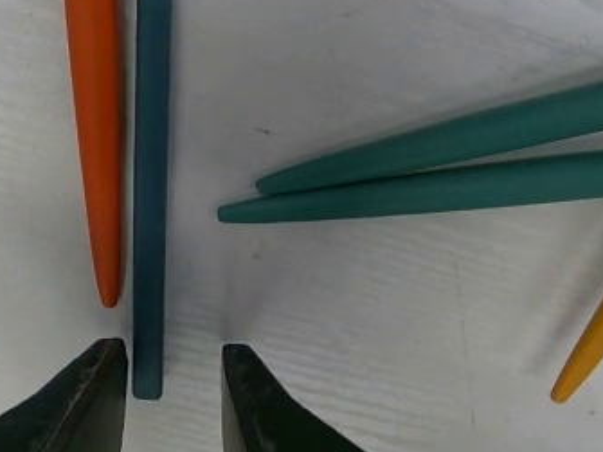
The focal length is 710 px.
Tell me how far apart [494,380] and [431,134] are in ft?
0.20

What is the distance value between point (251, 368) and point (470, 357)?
0.06 m

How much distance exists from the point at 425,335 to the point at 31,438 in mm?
93

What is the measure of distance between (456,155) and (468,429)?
0.07m

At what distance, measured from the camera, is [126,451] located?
16.2 centimetres

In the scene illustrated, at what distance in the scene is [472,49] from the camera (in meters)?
0.13

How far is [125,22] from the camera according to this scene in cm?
11.9

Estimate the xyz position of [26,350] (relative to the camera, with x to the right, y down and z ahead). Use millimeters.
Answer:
(-60, 27, 147)

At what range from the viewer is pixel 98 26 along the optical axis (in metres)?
0.11

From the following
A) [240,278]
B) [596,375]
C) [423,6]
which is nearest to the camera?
[423,6]

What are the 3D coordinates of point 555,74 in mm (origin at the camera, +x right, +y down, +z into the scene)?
(43, -26, 132)

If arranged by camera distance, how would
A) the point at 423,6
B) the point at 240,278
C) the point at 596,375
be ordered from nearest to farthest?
1. the point at 423,6
2. the point at 240,278
3. the point at 596,375

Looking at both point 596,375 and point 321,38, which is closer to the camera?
point 321,38

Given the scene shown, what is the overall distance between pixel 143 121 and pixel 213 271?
3.5 centimetres

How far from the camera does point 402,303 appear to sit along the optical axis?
151 millimetres

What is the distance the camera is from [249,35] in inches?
4.82

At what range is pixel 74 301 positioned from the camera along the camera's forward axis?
14.3 centimetres

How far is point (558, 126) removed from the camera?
0.13 meters

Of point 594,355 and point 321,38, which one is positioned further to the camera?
point 594,355

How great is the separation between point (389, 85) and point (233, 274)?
47 mm

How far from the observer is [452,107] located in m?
0.13

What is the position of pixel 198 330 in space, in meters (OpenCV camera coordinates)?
(-0.022, 0.022, 0.149)

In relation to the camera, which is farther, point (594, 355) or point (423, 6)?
point (594, 355)
